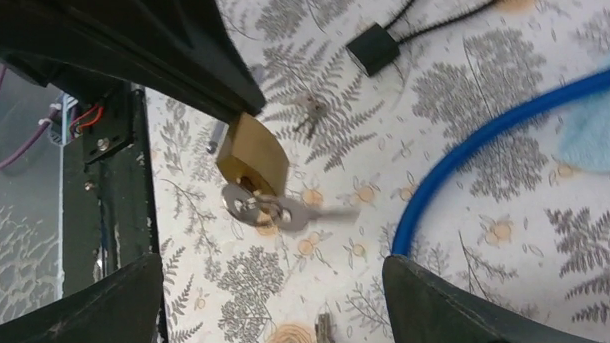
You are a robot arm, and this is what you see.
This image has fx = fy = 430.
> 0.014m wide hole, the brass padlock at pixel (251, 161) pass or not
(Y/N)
N
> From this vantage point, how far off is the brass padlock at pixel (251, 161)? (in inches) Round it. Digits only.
6
